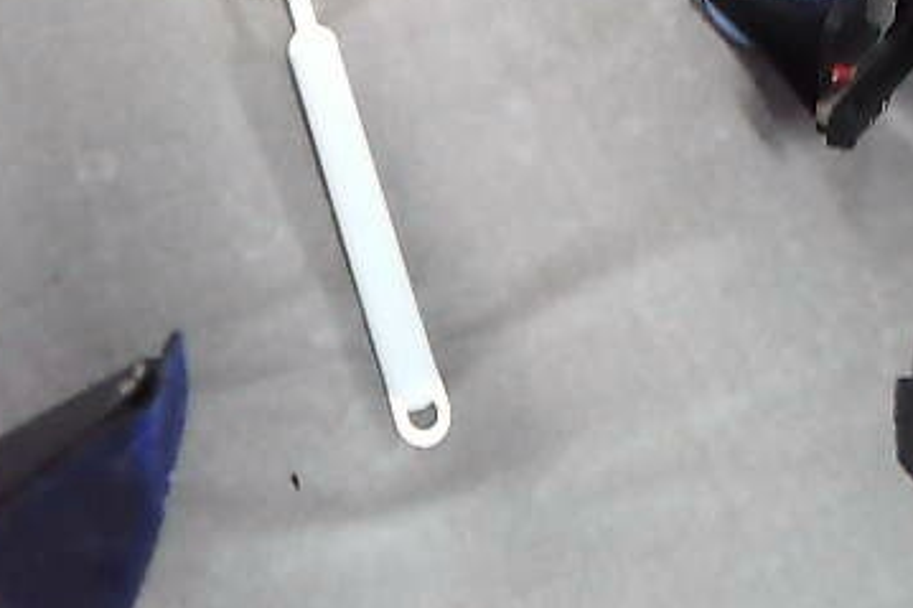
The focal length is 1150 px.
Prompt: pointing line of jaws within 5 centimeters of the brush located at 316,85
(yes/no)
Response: No.

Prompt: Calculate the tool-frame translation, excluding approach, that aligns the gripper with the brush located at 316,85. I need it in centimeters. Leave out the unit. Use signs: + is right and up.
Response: -9.0, -6.1

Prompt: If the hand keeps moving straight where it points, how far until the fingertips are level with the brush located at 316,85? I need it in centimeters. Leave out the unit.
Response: 30.7

